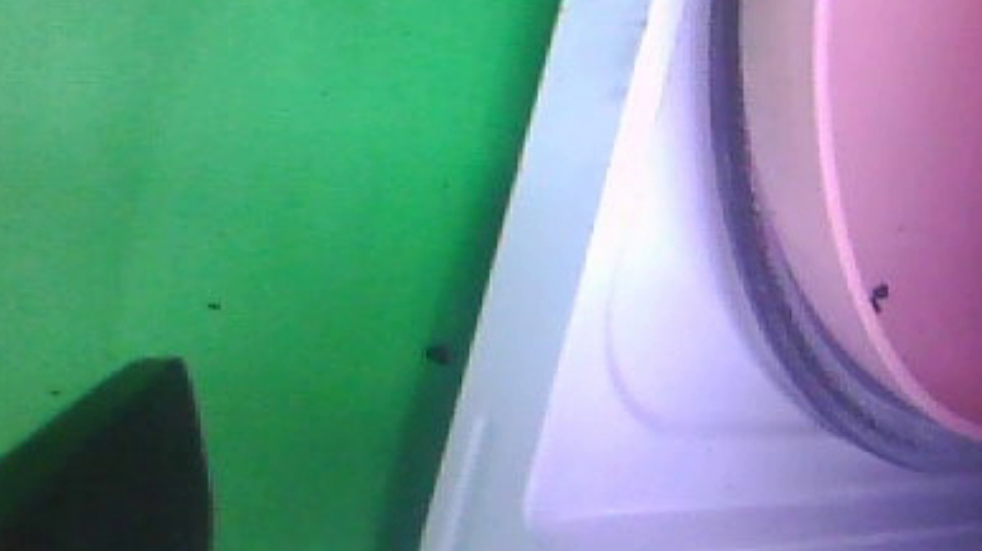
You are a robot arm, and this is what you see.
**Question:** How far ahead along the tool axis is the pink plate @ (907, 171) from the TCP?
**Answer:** ~0.149 m

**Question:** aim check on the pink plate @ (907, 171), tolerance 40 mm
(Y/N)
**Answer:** N

